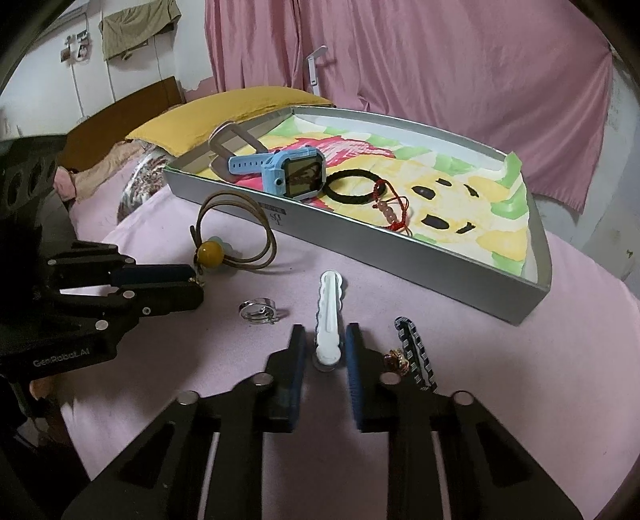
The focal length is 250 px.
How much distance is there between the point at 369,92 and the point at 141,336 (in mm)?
1385

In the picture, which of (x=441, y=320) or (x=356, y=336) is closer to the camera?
(x=356, y=336)

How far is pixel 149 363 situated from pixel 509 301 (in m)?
0.216

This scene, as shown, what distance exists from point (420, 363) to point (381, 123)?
1.052 feet

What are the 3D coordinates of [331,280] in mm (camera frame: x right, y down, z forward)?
(5, 6, 146)

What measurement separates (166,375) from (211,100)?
75.0 cm

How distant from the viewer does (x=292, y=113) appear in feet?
1.131

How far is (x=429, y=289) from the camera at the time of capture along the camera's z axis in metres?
0.142

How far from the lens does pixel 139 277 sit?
0.122 metres

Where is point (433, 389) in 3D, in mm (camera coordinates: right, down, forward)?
(55, 58, 102)

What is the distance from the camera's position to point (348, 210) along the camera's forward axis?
0.618 feet

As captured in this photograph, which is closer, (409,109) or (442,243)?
(442,243)

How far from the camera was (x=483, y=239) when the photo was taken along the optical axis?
0.163 meters

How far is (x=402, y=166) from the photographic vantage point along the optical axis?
0.792 ft

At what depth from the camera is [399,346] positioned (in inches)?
4.79

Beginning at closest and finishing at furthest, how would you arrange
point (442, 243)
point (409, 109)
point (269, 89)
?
point (442, 243) → point (269, 89) → point (409, 109)

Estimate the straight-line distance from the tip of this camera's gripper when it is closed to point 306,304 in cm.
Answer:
2.3

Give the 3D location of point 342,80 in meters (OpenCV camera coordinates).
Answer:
(0.114, -1.030, 1.045)

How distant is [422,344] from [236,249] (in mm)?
139

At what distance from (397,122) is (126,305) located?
0.361 m

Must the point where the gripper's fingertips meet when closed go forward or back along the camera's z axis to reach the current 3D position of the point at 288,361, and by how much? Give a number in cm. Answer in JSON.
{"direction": "back", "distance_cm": 3.9}

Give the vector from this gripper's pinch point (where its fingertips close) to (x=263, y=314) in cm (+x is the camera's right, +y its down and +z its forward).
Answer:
(-3.4, -1.2, 0.5)

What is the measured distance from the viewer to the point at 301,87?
1.138 meters

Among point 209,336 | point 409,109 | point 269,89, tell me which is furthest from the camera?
point 409,109

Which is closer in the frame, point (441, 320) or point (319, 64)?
point (441, 320)

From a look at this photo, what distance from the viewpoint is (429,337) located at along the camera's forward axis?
0.123m

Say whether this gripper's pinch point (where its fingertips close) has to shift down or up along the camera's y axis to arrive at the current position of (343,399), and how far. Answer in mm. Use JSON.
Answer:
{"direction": "down", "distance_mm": 25}
